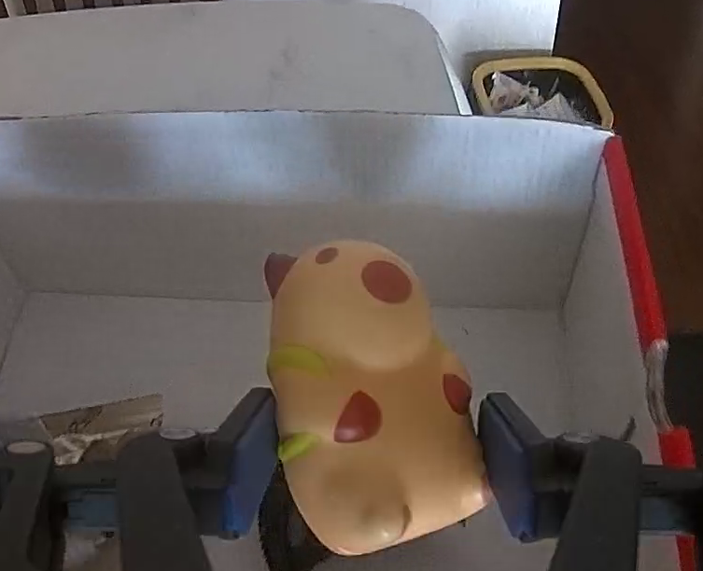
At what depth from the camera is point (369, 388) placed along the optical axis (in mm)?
130

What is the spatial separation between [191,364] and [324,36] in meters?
0.277

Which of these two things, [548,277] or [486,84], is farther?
[486,84]

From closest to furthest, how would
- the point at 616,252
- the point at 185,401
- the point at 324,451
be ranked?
the point at 324,451 → the point at 616,252 → the point at 185,401

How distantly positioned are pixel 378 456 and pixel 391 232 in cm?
16.9

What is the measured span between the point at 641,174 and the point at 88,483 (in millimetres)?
1557

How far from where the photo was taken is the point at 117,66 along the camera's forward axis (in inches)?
18.32

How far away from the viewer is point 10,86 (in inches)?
18.17

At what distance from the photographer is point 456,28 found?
4.007 ft

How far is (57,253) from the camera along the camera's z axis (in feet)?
1.019

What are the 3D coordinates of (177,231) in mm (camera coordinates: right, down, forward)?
(-76, -23, 296)

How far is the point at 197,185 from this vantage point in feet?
0.902

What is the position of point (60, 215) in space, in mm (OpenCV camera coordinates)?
(-131, -30, 292)

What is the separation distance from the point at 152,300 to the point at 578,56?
5.631 ft

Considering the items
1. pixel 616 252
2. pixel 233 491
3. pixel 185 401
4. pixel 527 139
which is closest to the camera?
pixel 233 491

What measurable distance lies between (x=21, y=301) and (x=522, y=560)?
10.41 inches

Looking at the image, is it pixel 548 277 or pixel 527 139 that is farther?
pixel 548 277

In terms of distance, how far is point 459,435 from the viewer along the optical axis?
0.134 meters

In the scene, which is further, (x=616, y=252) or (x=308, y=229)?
(x=308, y=229)

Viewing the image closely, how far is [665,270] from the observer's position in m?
1.290

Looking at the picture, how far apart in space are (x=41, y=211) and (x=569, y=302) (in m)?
0.240

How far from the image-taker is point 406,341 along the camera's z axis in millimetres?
135

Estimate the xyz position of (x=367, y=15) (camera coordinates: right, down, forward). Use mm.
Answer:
(11, -202, 494)
